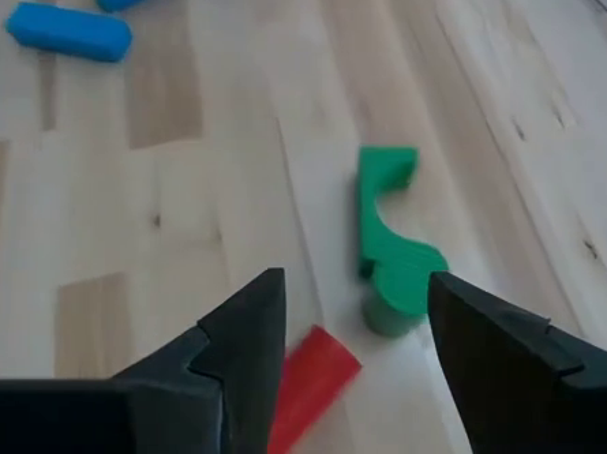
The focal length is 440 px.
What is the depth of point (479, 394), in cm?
7.8
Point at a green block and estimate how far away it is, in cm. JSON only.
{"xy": [400, 259], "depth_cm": 17.0}
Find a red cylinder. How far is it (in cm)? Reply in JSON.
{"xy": [321, 367], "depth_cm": 18.6}
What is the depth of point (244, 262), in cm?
23.2
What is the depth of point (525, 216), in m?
0.239
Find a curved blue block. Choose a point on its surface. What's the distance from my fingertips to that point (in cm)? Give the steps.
Where the fingertips would meet: pixel (363, 286), depth ≈ 10.9 cm
Curved blue block: pixel (79, 33), depth ≈ 27.6 cm
Ahead = object depth - fingertip depth = 27.6 - 10.9 = 16.7 cm
Right of the fingertips ≈ -16.3 cm
Down from the fingertips ≈ -13.1 cm
Distance = √(ahead² + right² + down²) = √(16.7² + (-16.3)² + (-13.1)²) = 26.8 cm
